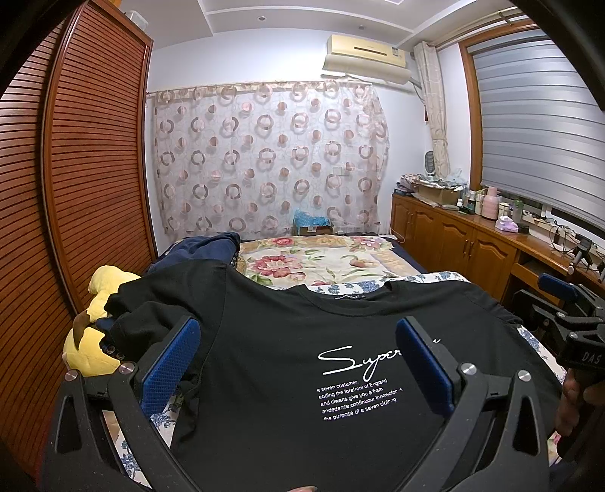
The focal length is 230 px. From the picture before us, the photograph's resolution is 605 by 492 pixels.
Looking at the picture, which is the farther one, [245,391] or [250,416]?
[245,391]

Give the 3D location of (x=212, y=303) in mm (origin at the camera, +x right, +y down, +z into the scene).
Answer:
(-106, 60, 280)

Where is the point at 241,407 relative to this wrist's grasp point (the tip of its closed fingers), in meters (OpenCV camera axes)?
(-0.058, 0.128, 0.078)

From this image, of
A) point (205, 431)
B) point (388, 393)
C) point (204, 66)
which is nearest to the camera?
point (205, 431)

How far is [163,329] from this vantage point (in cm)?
21.8

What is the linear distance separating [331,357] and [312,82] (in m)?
2.121

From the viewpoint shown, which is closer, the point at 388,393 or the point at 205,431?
the point at 205,431

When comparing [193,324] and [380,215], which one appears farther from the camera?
[380,215]

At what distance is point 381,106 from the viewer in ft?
5.765

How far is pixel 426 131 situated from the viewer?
183.1cm

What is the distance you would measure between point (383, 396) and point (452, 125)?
2233mm

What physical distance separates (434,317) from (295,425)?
0.285 metres

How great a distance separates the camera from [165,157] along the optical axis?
1.726 meters

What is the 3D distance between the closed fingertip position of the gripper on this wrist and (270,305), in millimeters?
232

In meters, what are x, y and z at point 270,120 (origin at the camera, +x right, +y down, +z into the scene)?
(-0.222, -1.139, 1.742)

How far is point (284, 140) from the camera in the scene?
1.821 m

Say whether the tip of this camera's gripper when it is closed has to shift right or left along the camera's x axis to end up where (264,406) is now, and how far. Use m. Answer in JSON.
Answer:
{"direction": "left", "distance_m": 0.034}

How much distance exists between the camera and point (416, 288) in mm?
408

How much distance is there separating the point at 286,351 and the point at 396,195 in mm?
2101

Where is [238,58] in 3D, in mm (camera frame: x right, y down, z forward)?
(-512, -1732, 1476)

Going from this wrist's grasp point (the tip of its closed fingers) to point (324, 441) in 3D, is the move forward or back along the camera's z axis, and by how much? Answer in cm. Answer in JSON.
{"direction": "forward", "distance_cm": 4.2}

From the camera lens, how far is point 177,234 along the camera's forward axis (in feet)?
6.600

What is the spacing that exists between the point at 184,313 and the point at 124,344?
91 millimetres

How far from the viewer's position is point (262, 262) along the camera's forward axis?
3.859 ft

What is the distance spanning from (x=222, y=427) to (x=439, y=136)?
2312 mm

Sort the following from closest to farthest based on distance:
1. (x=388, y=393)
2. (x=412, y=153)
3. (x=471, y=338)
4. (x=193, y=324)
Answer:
(x=193, y=324) → (x=388, y=393) → (x=471, y=338) → (x=412, y=153)

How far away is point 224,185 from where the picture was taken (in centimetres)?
190.4
